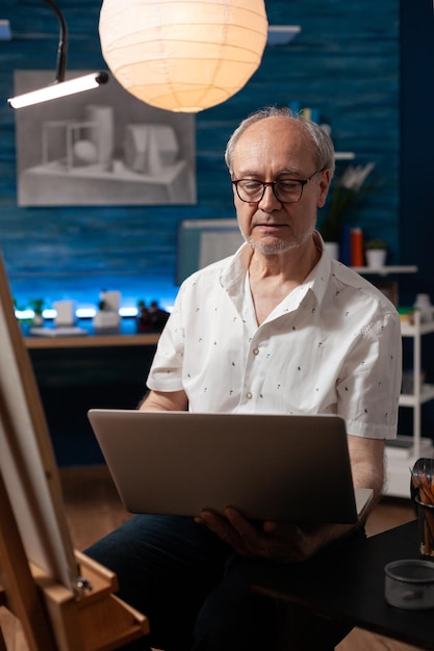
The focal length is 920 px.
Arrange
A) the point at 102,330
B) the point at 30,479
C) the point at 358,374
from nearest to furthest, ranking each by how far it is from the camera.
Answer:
the point at 30,479 → the point at 358,374 → the point at 102,330

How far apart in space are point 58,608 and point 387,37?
439 cm

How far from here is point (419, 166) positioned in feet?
15.7

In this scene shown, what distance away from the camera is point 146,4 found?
237 cm

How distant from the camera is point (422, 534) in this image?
1468mm

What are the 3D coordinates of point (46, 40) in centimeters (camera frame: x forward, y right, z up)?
(462, -86, 144)

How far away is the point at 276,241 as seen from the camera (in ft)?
6.48

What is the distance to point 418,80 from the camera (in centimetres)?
474

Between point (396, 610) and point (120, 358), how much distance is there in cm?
367

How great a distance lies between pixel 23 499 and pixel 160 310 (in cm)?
347

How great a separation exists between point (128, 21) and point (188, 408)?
3.44ft

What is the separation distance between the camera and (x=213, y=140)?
4.81 metres

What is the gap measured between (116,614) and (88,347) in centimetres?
384

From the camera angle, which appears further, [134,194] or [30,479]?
[134,194]

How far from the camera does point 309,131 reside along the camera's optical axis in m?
1.97

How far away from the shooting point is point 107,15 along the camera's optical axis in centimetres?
246

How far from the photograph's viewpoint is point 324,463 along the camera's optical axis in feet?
4.50

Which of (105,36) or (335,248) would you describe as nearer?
(105,36)

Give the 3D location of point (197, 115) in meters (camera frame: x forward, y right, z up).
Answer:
(4.78, -0.10, 1.10)

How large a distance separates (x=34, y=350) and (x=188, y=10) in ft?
8.87

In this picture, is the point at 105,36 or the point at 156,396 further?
the point at 105,36

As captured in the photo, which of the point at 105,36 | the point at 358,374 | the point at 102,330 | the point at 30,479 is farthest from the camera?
the point at 102,330

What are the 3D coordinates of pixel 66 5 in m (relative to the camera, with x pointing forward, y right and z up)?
(4.64, -0.77, 1.62)
